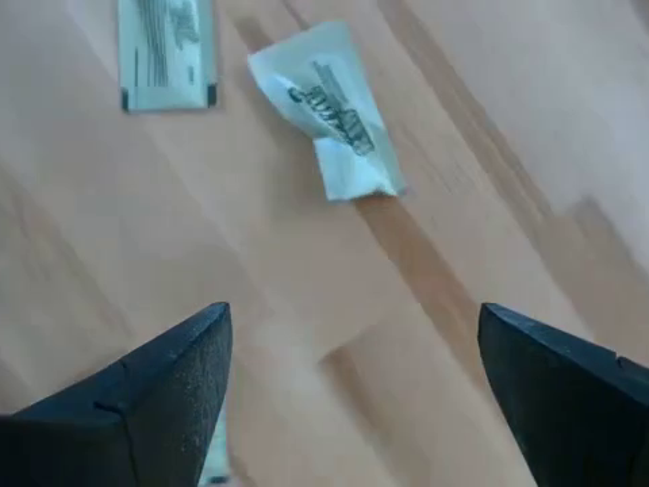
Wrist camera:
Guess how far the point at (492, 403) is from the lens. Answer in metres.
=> approximately 0.158 m
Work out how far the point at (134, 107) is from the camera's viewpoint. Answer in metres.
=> approximately 0.150 m
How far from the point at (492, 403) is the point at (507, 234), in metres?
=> approximately 0.061 m
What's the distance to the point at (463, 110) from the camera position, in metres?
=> approximately 0.152 m
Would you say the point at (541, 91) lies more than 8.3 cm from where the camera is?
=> yes
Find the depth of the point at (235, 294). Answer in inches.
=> approximately 6.1 in
